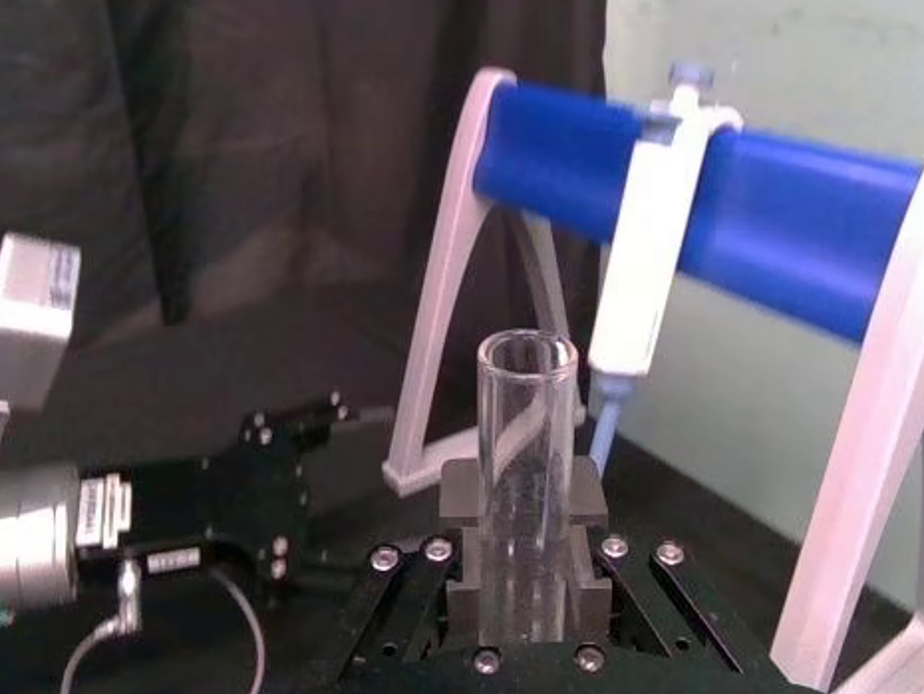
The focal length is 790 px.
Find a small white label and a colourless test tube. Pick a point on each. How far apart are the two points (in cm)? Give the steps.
Small white label: at (175, 559), depth: about 33.4 cm
Colourless test tube: at (525, 364), depth: about 14.3 cm
Gap across the image: about 17.7 cm
Depth gap = 33.4 - 14.3 = 19.1 cm
Distance = sqrt(gap across the image^2 + depth gap^2) = sqrt(17.7^2 + 19.1^2) = 26.0 cm
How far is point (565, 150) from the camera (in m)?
0.424
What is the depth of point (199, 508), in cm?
34.4
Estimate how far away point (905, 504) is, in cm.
73.7
